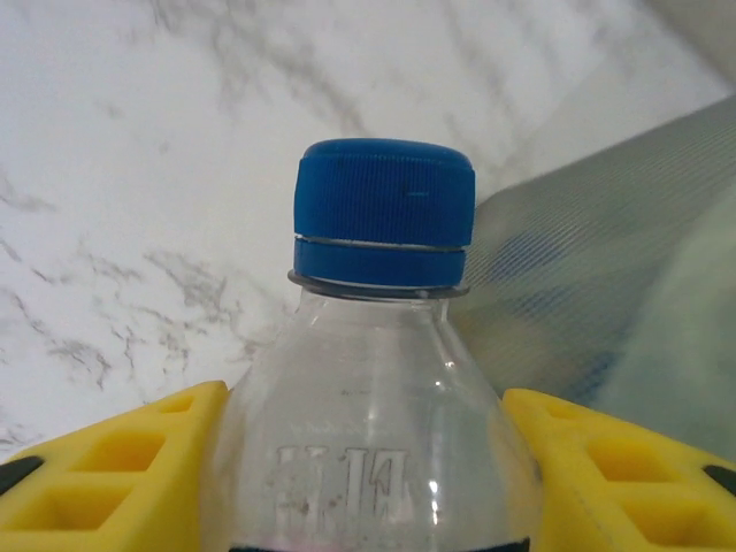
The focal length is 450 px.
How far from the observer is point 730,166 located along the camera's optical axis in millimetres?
113

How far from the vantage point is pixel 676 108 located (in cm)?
36.5

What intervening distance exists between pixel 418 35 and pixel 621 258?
201mm

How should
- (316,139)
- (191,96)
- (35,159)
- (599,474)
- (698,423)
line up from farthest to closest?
1. (316,139)
2. (191,96)
3. (35,159)
4. (698,423)
5. (599,474)

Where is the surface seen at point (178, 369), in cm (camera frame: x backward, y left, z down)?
(-20.7, 8.7, 4.4)

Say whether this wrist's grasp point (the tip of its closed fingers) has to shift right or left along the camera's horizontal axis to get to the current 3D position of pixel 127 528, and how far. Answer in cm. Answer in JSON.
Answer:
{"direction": "left", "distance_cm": 3.0}

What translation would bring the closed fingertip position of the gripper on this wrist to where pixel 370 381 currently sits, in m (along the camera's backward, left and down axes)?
(0.023, 0.000, -0.012)

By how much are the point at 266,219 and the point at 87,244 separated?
79 mm

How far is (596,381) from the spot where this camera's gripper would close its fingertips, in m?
0.065

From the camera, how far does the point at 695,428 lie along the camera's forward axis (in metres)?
0.093

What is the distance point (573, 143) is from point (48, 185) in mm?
313

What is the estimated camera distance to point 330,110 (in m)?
0.244

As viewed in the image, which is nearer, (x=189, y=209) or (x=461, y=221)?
(x=461, y=221)

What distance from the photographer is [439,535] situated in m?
0.061

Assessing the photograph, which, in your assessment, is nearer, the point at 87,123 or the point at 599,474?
the point at 599,474

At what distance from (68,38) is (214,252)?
11.2 cm

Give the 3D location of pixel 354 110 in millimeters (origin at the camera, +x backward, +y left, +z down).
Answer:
(-250, 7, -91)

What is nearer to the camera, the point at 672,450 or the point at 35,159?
the point at 672,450

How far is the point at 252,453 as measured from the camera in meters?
0.068

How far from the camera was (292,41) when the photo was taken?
9.35 inches

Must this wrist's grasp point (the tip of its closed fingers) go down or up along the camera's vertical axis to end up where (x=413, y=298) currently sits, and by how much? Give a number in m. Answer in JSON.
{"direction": "up", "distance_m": 0.025}

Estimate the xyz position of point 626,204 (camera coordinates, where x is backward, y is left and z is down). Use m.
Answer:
(-0.140, -0.081, -0.022)

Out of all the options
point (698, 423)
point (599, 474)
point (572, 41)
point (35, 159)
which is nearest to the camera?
point (599, 474)

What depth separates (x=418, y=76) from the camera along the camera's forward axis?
267 millimetres

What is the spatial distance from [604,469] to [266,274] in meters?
0.181

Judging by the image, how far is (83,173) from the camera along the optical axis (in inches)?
7.72

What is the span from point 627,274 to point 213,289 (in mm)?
172
